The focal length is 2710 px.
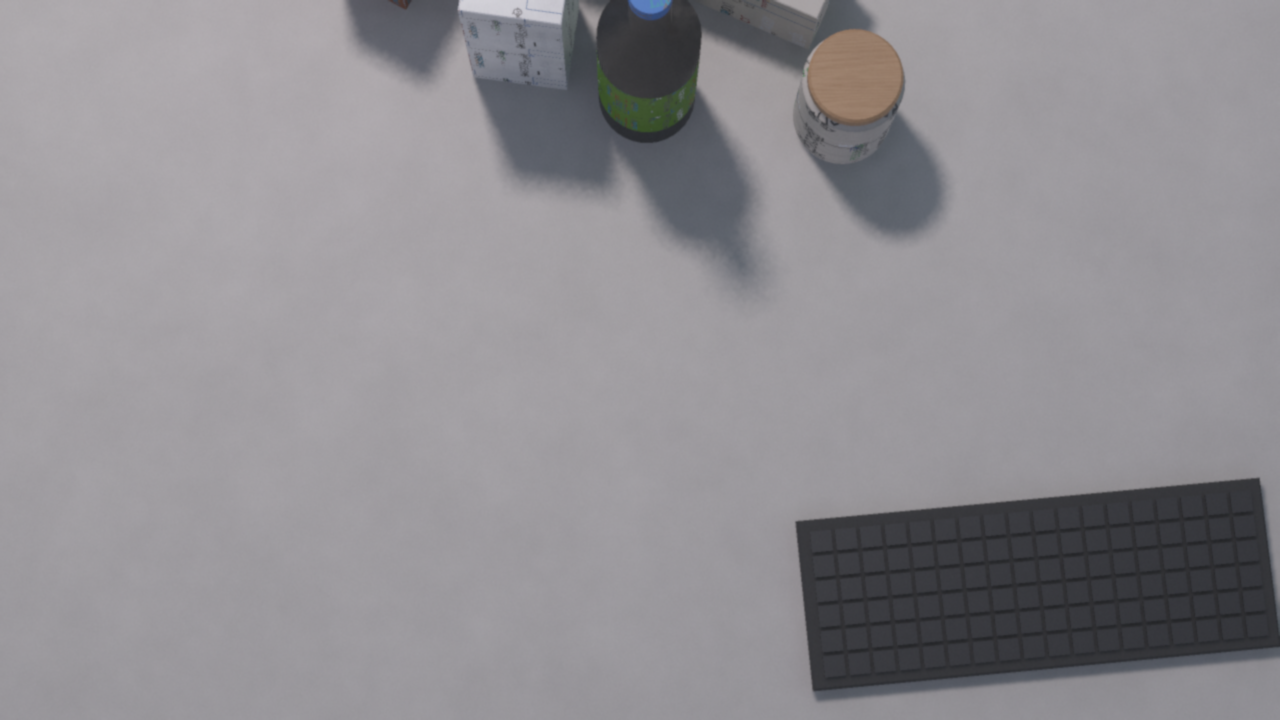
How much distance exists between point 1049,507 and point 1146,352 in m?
0.15

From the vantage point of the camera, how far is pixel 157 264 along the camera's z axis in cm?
210.6

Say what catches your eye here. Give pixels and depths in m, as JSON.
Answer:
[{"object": "keyboard", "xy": [1036, 584], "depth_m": 2.062}]

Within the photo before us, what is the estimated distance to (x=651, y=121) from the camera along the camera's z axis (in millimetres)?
2046

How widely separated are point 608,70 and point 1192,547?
1.898ft

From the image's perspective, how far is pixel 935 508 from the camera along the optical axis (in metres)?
2.07

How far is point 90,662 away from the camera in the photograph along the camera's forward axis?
2063 mm

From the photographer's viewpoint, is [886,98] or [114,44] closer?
[886,98]

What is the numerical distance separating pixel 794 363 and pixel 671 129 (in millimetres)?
205

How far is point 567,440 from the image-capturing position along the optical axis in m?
2.09

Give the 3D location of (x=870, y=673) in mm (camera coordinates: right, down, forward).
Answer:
(175, 238, 2052)

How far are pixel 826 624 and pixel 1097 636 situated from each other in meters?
0.21

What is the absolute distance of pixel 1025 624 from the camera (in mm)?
2055

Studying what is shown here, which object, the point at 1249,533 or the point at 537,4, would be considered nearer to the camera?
the point at 537,4

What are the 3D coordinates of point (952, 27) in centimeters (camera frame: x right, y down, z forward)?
(24.7, -26.2, 213.5)

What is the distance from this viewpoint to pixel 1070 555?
2065 mm

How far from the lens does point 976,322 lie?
210.3 cm
